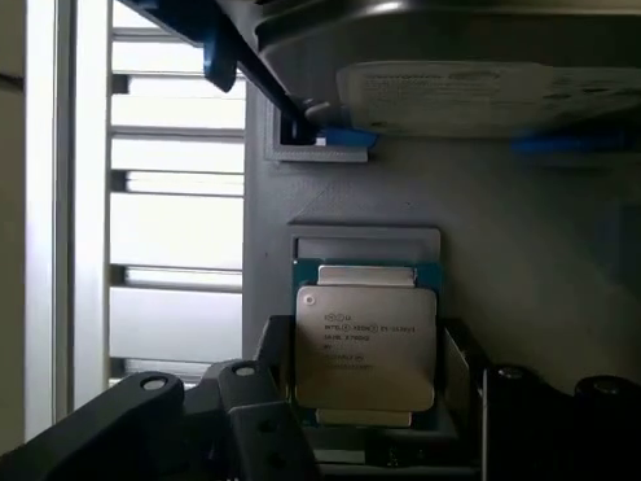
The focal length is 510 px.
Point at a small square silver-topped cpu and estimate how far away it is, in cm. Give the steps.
Position in the image: (367, 339)
Opposite edges: (295, 346), (435, 350)
Apparent size = sqrt((435 - 295)^2 + (350 - 346)^2) = 140 px
Actual size: about 3.9 cm
Distance = focal length * actual size / apparent size = 510 * 3.9 / 140 = 14.2 cm
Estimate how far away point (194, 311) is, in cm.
20.8
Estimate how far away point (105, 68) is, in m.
0.205
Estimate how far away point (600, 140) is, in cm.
16.2
